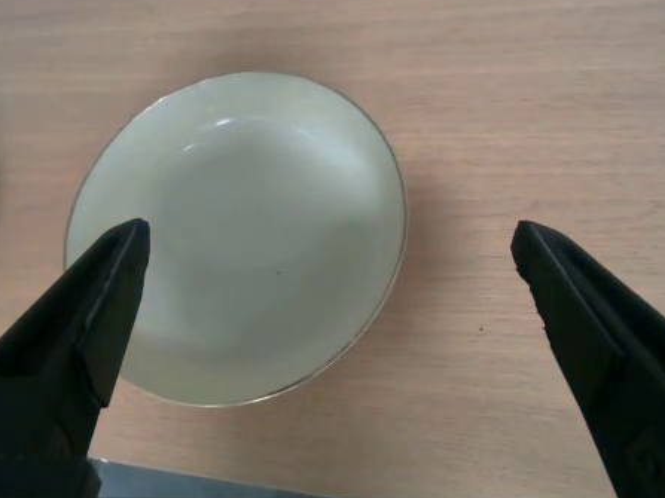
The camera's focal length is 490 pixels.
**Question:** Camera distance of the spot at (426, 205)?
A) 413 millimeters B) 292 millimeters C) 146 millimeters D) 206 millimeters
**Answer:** D)

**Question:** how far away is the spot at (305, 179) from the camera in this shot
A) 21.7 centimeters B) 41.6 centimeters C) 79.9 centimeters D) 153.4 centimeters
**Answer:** A)

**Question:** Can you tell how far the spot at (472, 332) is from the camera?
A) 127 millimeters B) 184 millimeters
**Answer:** B)

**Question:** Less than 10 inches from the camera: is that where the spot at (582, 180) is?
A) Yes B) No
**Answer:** A)

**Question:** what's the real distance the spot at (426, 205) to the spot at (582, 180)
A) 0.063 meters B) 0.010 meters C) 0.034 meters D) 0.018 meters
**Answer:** A)

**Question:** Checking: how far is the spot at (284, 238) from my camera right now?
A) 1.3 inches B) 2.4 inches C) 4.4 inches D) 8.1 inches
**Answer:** D)

